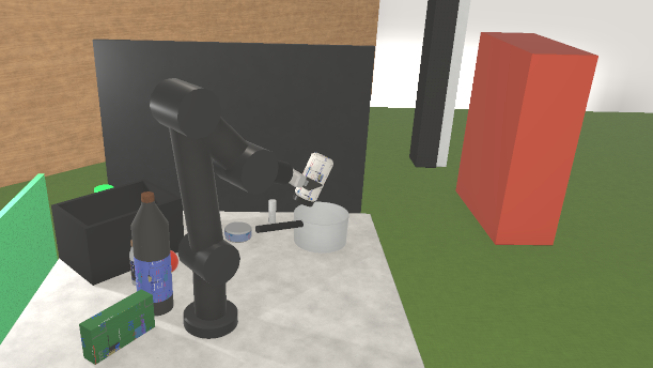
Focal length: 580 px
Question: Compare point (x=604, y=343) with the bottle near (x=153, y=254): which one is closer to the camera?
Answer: bottle near (x=153, y=254)

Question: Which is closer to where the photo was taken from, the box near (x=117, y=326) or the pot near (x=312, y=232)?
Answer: box

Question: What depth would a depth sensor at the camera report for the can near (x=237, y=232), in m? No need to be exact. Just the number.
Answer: 1.8

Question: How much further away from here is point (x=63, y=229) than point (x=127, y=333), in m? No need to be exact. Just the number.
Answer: 0.3

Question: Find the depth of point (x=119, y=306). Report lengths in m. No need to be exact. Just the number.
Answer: 1.3

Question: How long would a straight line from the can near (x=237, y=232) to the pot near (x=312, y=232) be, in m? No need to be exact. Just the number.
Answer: 0.2

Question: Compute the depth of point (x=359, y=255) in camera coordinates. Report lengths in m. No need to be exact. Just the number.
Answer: 1.8

